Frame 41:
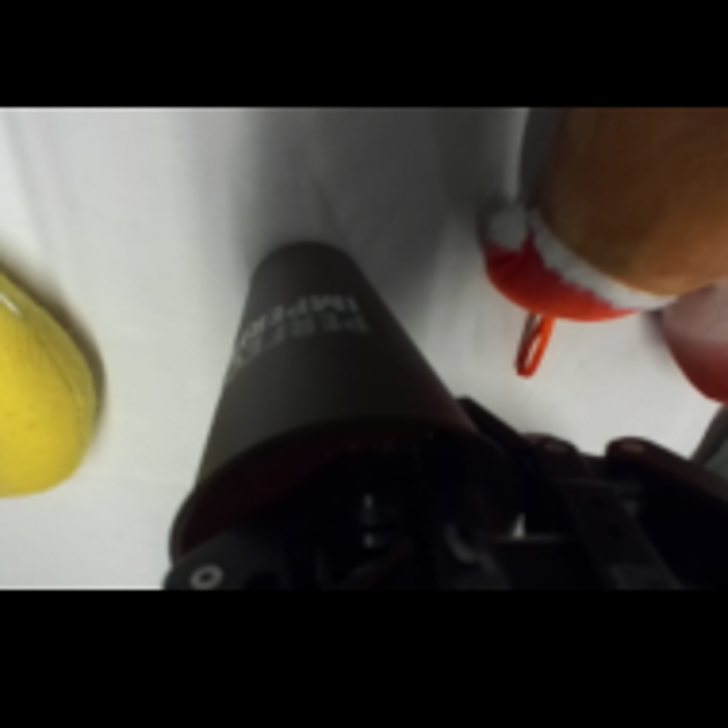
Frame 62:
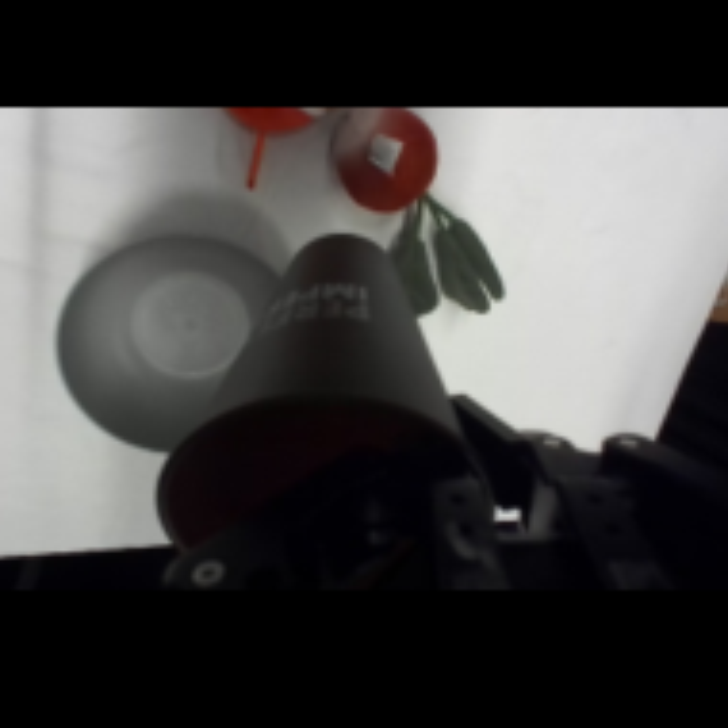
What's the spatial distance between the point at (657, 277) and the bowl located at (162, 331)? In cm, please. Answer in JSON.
{"estimate_cm": 54.0}
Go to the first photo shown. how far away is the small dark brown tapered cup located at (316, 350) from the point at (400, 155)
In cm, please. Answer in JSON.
{"estimate_cm": 12.7}
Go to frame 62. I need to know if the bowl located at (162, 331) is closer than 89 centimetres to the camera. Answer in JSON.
{"estimate": true}
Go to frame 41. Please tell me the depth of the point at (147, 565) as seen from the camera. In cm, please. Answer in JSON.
{"estimate_cm": 31.6}
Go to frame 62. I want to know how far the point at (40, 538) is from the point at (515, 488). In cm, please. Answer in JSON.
{"estimate_cm": 47.8}
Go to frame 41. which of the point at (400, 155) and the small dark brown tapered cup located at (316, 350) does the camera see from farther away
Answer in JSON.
{"estimate": "point at (400, 155)"}
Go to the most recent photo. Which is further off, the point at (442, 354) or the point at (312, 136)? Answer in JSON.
{"estimate": "point at (442, 354)"}
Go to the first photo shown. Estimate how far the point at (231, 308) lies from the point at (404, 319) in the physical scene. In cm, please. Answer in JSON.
{"estimate_cm": 8.8}
